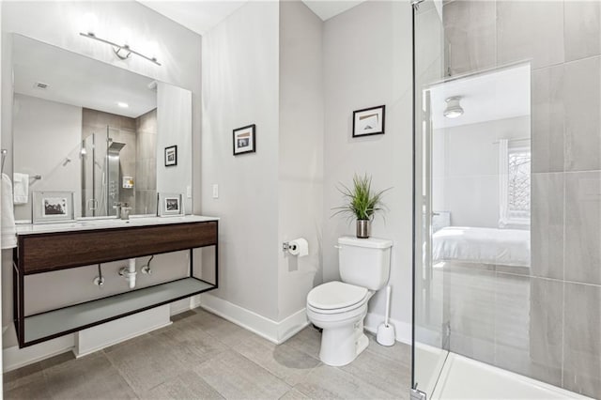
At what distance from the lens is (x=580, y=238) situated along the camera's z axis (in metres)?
1.59

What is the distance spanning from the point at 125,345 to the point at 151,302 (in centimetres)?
32

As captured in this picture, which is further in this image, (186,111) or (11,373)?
(186,111)

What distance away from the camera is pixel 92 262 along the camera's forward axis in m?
1.84

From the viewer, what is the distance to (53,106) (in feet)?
6.61

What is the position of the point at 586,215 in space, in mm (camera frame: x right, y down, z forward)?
(1486, 81, 1580)

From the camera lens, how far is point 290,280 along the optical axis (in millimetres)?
2340

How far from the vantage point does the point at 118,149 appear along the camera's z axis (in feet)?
7.66

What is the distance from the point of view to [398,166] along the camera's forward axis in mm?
2230

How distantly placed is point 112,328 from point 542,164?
2924 millimetres

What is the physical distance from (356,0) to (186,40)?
1.52m

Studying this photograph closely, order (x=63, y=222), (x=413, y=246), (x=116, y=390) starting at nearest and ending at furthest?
(x=413, y=246), (x=116, y=390), (x=63, y=222)

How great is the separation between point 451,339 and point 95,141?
280 cm

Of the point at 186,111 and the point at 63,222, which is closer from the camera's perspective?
the point at 63,222

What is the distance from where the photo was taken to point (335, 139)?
259 centimetres

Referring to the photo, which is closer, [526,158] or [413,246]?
[413,246]

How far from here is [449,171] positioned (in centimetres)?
192

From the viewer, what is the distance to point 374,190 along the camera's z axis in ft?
7.72

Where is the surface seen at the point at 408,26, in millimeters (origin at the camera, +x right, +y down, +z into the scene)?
(779, -1244, 2184)

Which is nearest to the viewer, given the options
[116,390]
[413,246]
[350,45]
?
[413,246]

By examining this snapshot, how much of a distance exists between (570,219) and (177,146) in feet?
9.22

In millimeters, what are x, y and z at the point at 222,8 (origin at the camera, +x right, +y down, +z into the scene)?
(-651, -1586, 2523)

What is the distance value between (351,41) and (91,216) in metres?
2.39
